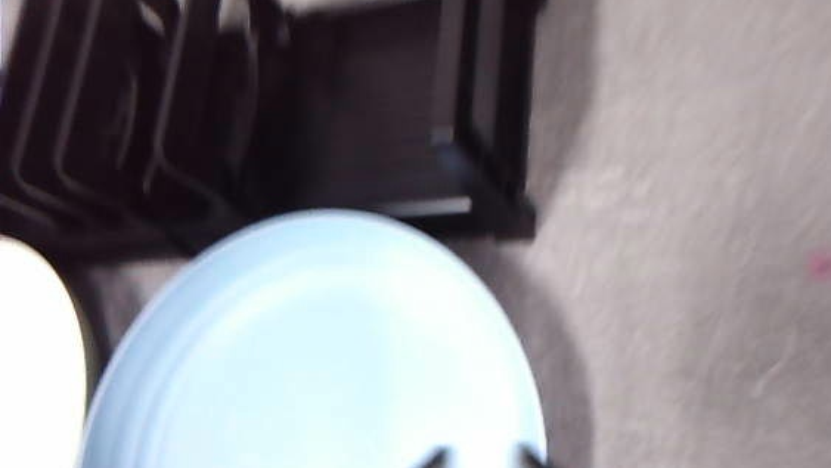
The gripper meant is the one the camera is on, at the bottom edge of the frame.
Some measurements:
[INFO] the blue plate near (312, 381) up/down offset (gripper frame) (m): down by 0.045
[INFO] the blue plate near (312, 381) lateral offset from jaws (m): left by 0.070
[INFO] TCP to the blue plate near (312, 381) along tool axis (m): 0.132
